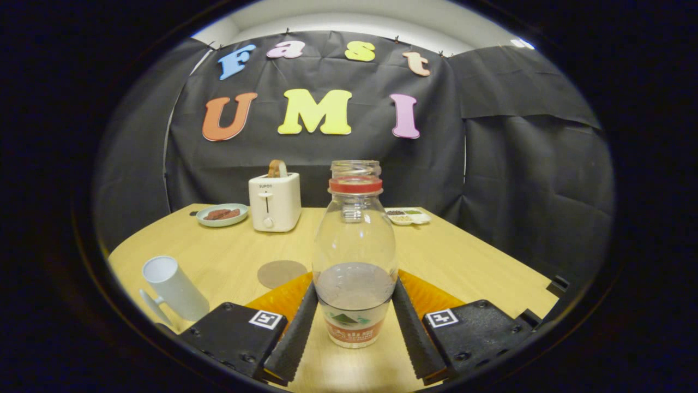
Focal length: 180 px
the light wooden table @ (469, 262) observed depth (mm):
318
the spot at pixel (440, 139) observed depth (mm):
873
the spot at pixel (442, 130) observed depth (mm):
866
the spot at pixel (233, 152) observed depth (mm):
681
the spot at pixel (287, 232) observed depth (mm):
445
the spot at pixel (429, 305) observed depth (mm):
80
